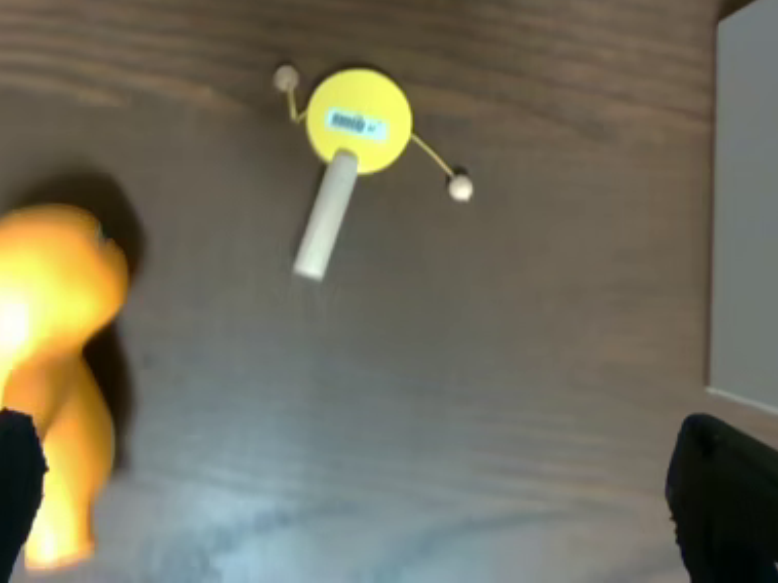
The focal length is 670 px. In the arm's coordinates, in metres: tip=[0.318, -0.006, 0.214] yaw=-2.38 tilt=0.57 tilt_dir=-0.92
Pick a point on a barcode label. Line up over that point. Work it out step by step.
Barcode label: at (347, 122)
Going straight down, the gripper lands at: (311, 337)
Offset right in the picture ≈ 0.015 m
Offset up in the picture ≈ 0.101 m
Picture right, in the arm's axes = (cos(yaw), sin(yaw)) = (cos(-2.38), sin(-2.38)) = (-0.724, -0.690)
Picture up, in the arm's axes = (-sin(yaw), cos(yaw)) = (0.690, -0.724)
Move = offset right × picture right + offset up × picture up = 0.015 × (-0.724, -0.690) + 0.101 × (0.690, -0.724) = (0.059, -0.083) m
New position = tip + move = (0.318, -0.006) + (0.059, -0.083) = (0.377, -0.089) m
Distance to move = √(0.059² + (-0.083)²) = 0.102 m
Lined up already (within 0.02 m)? 0.102 ≥ 0.02, so no
